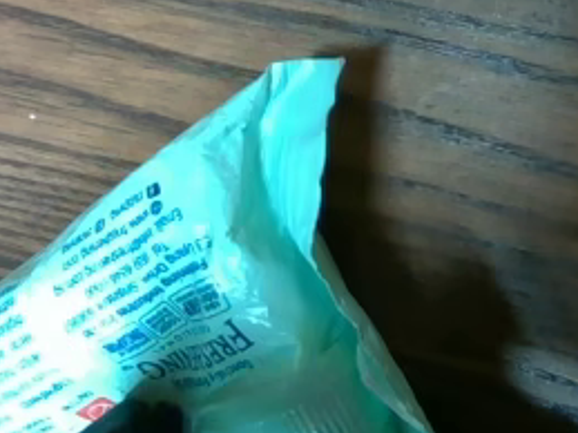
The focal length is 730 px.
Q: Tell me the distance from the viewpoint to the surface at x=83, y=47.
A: Approximately 4.1 in.
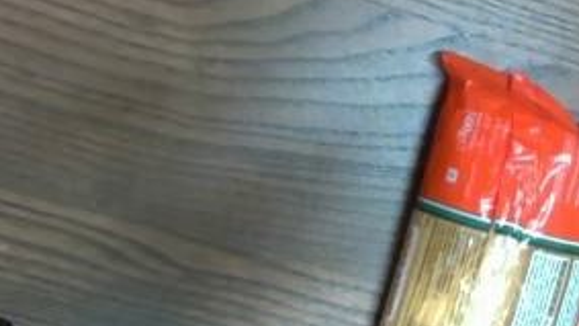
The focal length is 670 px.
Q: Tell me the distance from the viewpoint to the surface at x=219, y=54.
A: Approximately 11.5 in.
